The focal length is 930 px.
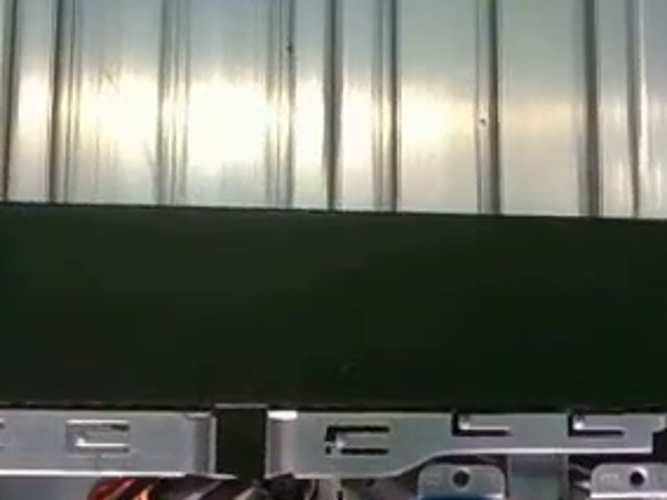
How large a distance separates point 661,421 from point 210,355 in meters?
0.088

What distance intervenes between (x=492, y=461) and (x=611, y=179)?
0.208 m

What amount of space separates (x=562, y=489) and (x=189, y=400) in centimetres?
8.0

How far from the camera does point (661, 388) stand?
6.86 inches

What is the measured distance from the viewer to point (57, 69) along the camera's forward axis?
345 millimetres

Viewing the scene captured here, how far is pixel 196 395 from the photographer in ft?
0.540

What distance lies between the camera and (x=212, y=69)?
35.2 centimetres

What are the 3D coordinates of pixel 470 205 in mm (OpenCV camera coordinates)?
(53, -17, 358)

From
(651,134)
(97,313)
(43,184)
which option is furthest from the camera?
(651,134)

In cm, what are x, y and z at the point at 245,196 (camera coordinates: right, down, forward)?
(-3.3, -2.0, 34.8)

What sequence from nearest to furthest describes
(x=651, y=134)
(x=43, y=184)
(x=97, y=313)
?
(x=97, y=313) → (x=43, y=184) → (x=651, y=134)

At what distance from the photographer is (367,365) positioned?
6.63 inches

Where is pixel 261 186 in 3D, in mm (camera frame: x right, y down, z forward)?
(-27, -24, 349)

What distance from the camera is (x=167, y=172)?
346 millimetres

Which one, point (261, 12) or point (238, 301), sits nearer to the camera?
point (238, 301)

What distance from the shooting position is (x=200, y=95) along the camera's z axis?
350 millimetres

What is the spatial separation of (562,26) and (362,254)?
23.6cm

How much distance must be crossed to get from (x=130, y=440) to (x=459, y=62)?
0.791 feet

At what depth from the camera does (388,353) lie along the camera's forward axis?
16.9cm

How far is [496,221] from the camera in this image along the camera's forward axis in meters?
0.174

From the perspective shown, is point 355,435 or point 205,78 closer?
point 355,435

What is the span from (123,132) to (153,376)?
0.651 ft

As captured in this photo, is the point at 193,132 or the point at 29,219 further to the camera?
the point at 193,132
